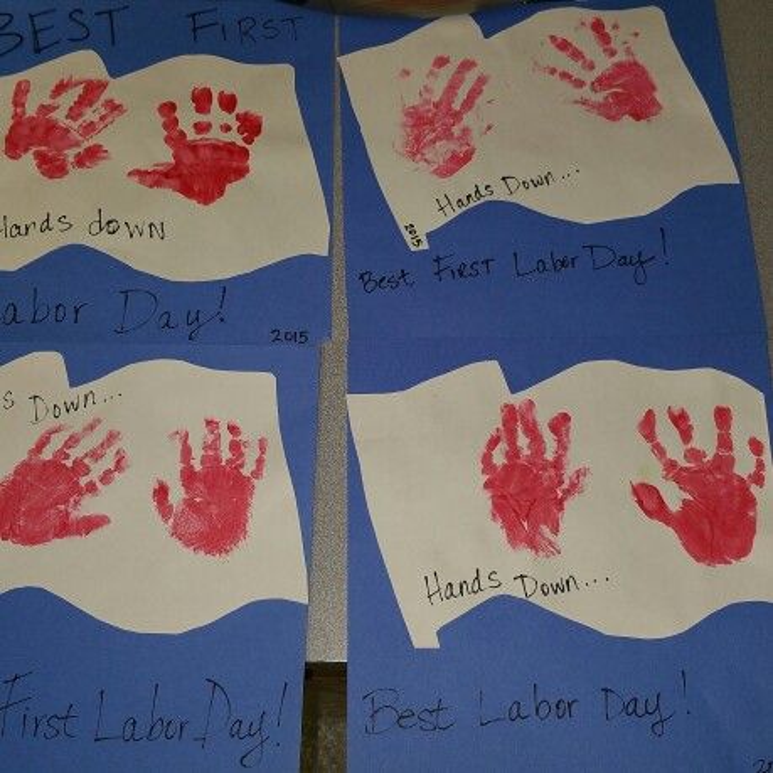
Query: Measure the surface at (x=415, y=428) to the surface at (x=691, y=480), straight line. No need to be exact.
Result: 0.15 metres
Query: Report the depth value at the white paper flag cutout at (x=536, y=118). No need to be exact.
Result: 0.75 metres
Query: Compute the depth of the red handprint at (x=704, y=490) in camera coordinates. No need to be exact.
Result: 0.69 metres
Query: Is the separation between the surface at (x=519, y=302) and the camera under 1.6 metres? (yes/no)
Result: yes
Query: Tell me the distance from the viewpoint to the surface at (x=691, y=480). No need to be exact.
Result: 0.69 metres
